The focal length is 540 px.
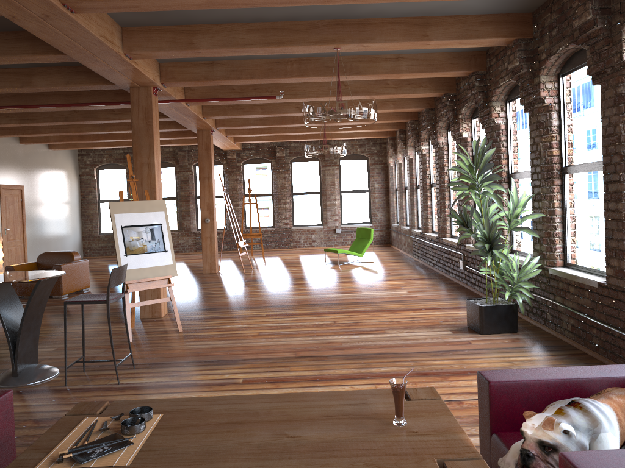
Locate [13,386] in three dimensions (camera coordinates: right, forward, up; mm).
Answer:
(-2539, 4594, -1506)

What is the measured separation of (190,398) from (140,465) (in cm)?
66

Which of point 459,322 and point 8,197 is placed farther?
point 8,197

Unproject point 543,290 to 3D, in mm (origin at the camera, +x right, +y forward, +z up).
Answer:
(2492, 5831, -878)

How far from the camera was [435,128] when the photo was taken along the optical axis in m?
10.1

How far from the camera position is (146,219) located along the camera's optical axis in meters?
6.45

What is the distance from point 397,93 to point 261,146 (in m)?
8.22

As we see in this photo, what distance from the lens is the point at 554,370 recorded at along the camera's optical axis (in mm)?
2691

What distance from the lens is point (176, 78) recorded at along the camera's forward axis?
282 inches

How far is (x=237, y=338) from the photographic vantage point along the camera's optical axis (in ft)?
19.5

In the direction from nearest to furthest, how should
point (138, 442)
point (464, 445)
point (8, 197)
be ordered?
1. point (464, 445)
2. point (138, 442)
3. point (8, 197)

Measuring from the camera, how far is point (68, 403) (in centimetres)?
416

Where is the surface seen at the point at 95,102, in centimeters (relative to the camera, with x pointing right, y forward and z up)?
(-345, 860, 170)

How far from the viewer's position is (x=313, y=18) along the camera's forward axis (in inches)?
222

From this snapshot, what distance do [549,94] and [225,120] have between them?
7.37 meters

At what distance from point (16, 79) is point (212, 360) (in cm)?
475

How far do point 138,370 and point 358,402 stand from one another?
10.1 ft

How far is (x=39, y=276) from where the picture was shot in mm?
4758

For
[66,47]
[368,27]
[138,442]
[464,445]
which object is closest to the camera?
[464,445]

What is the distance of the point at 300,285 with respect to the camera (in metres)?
9.49

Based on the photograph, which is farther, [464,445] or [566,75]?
[566,75]

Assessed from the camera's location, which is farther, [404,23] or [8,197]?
[8,197]

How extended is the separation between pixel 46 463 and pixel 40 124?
9463 mm
